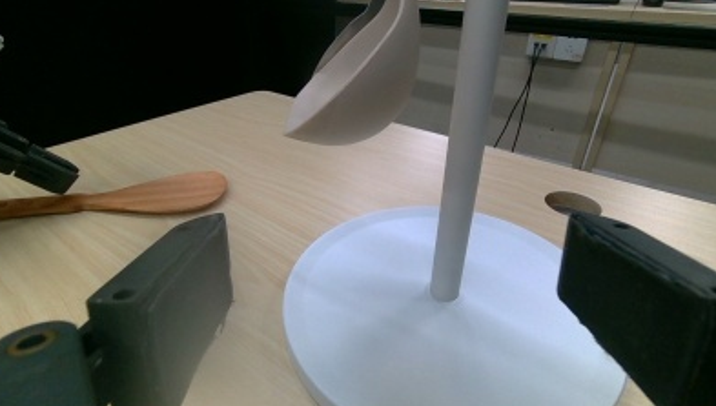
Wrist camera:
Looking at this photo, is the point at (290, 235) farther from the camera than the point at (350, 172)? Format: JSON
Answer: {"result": false}
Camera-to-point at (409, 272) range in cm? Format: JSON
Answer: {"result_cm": 27.7}
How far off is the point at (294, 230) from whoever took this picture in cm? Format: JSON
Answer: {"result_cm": 33.6}
